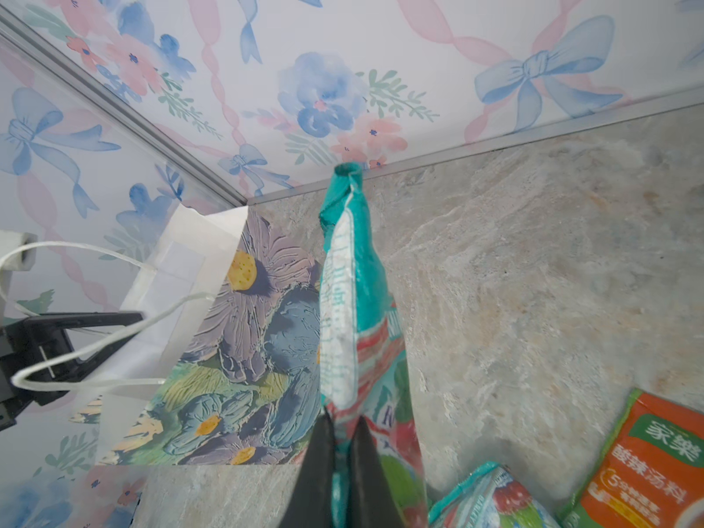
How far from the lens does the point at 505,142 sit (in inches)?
17.67

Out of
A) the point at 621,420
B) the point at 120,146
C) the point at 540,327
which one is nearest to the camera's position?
the point at 621,420

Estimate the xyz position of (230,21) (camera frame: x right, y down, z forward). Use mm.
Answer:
(-170, -317, 408)

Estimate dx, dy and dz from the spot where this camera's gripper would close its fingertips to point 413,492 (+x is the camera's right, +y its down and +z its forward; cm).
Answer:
(2.3, 1.8, 0.1)

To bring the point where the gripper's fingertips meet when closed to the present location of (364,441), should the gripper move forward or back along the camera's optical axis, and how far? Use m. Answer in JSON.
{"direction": "back", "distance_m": 0.019}

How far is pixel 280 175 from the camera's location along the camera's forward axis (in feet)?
2.244

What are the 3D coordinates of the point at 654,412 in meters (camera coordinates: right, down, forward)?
(0.256, 0.117, 0.259)

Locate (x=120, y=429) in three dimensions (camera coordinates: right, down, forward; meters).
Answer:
(-0.164, 0.109, 0.204)

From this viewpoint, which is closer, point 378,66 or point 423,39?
point 423,39

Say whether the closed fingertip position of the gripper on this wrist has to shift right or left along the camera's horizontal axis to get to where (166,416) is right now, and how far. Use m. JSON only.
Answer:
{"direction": "left", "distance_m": 0.130}

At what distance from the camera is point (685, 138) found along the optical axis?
1.088 feet

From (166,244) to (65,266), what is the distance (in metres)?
0.398

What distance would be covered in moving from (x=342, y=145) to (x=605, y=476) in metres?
0.540

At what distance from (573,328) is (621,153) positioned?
0.207m

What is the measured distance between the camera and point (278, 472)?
0.421m

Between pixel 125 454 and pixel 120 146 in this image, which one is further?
pixel 120 146

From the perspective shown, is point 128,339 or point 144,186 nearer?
point 128,339

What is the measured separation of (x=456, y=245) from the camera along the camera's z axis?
419mm

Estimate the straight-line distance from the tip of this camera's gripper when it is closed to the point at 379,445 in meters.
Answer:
0.013

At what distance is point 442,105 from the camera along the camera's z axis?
0.451m

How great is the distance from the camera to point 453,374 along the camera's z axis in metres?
0.355

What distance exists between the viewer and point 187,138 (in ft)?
2.108

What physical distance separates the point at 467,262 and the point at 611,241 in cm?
14.7

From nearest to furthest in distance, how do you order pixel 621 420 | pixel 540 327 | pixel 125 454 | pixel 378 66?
1. pixel 125 454
2. pixel 621 420
3. pixel 540 327
4. pixel 378 66

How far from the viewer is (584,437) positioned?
27.9cm

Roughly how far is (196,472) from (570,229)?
0.657 meters

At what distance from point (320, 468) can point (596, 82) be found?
511 millimetres
